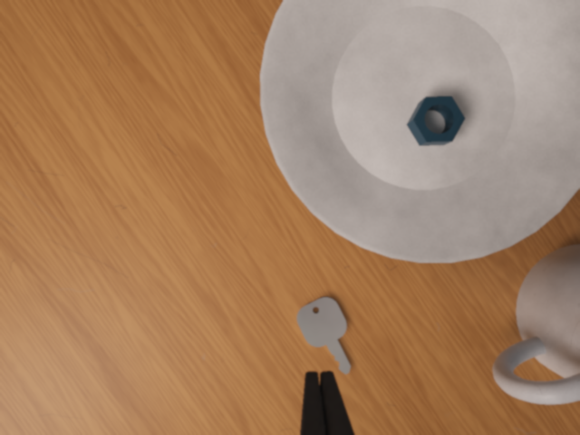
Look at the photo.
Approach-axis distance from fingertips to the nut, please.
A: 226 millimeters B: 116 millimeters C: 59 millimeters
B
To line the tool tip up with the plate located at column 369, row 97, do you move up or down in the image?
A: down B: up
B
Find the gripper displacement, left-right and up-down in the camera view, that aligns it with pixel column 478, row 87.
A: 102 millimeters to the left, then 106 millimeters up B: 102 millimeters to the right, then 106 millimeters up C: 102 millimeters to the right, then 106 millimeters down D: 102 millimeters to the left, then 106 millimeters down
B
